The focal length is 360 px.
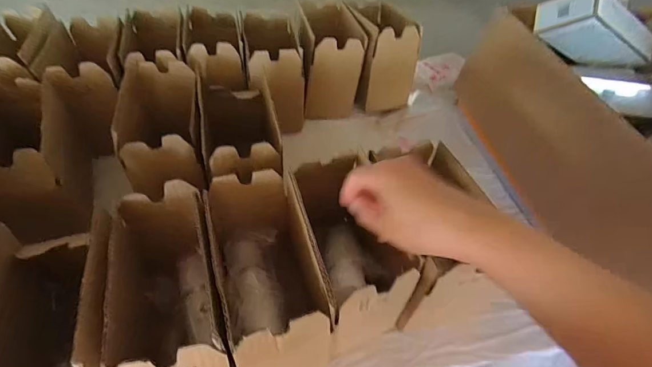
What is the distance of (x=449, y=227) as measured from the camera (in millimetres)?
251

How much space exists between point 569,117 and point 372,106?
0.348 metres

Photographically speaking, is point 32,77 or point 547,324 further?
point 32,77

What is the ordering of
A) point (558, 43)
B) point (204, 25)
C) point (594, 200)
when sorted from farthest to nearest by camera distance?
point (204, 25)
point (558, 43)
point (594, 200)

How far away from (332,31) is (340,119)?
20.0 cm

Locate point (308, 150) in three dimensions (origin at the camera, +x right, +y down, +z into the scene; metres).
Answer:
(-0.034, -0.063, 0.676)

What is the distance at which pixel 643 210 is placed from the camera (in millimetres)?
400

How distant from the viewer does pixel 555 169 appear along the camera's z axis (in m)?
0.518

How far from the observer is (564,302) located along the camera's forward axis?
230 mm

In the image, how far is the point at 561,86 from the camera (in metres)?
0.511

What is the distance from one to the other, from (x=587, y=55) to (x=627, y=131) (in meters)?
0.265

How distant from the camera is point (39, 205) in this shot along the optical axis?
54.6cm

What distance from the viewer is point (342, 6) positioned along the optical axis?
77.3cm

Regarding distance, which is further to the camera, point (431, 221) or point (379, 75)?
point (379, 75)

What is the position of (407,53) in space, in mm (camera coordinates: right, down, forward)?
(155, -248, 694)

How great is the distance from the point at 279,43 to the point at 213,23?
0.139 m

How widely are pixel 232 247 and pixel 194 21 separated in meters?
0.522

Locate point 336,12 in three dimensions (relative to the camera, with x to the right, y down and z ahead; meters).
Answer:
(0.022, -0.367, 0.776)

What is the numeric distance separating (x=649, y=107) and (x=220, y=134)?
0.691m

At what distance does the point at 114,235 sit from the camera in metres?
0.348

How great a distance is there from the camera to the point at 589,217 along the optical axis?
1.530 ft

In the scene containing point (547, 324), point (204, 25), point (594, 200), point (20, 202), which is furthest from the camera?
point (204, 25)

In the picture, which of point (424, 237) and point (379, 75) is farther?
point (379, 75)
